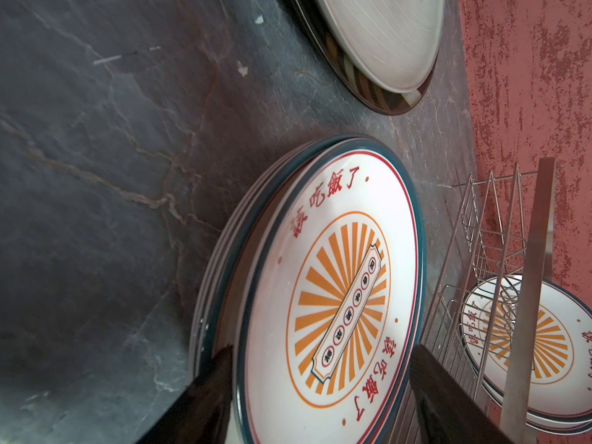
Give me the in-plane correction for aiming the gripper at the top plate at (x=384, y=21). 5.0 cm right, 12.2 cm up
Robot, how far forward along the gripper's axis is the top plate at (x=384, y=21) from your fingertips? 17.3 cm
